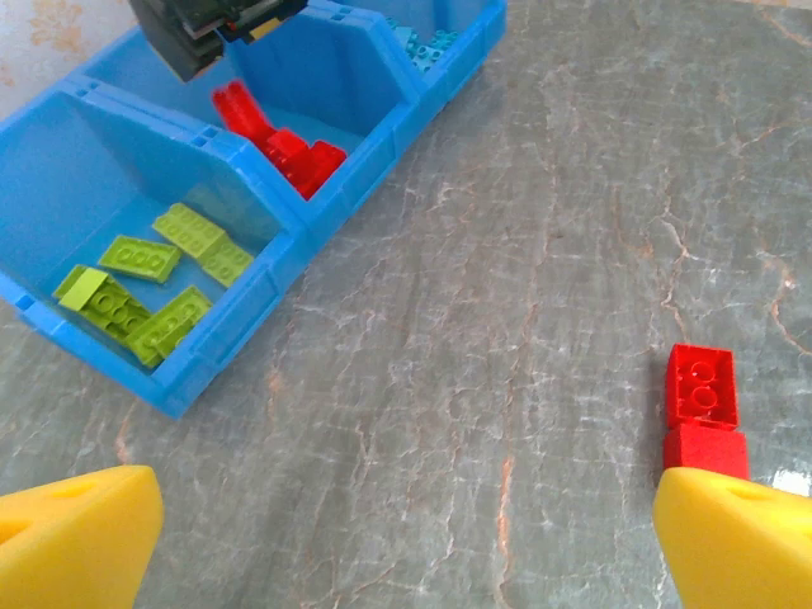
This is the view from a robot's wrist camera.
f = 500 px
Aligning the claw with the blue bin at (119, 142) in the gripper's frame takes 235 millimeters left and 16 millimeters up.
Along the tool axis, the blue bin sits beyond the tool tip by 348 millimeters.
The off-center distance of the yellow-green lego at (133, 256) from the gripper centerline is 227 millimeters left.
Moving straight along its axis, the tool tip reaches the level of the yellow-green lego at (133, 256) after 316 millimeters.
